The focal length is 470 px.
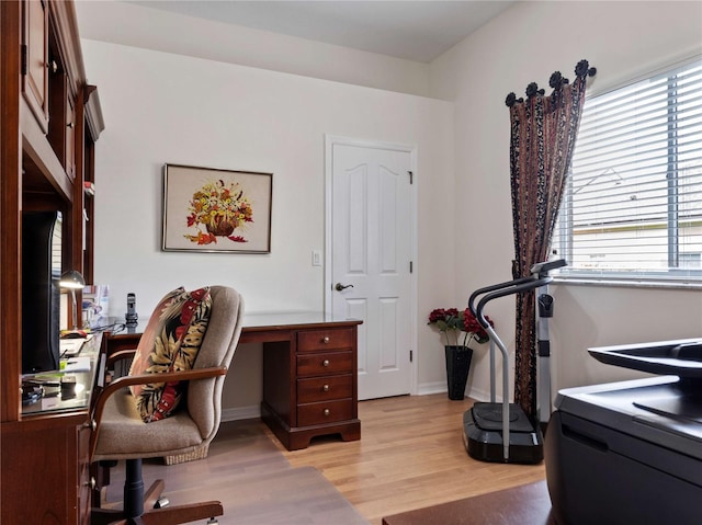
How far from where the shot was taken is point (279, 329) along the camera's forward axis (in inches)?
113

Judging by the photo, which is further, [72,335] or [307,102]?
[307,102]

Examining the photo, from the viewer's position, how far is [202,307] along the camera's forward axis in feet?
6.03

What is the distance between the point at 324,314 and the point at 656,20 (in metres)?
2.72

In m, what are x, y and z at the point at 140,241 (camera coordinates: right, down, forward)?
(-1.42, -0.14, 3.17)

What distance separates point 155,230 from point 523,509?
9.93 ft

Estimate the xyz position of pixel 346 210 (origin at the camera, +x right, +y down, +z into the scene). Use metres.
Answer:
(-0.04, -0.42, 3.81)

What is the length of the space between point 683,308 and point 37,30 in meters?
2.92

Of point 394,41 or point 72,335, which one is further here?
point 394,41

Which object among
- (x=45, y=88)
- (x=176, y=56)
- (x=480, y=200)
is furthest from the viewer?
(x=480, y=200)

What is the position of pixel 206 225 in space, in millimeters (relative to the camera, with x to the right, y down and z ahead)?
(-1027, -265, 3326)

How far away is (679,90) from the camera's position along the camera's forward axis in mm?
2512

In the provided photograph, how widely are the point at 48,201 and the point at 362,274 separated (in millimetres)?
2267

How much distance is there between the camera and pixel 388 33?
13.3 feet

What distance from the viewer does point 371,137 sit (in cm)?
390

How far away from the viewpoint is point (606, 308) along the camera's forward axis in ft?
9.13

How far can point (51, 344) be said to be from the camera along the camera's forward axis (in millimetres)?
1242

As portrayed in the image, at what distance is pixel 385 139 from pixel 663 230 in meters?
2.16

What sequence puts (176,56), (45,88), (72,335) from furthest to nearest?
(176,56), (72,335), (45,88)

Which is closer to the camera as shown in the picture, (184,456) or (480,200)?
(184,456)

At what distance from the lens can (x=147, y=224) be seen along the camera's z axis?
10.4ft

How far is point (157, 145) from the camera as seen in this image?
3.21m

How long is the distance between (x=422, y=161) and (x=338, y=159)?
2.65ft
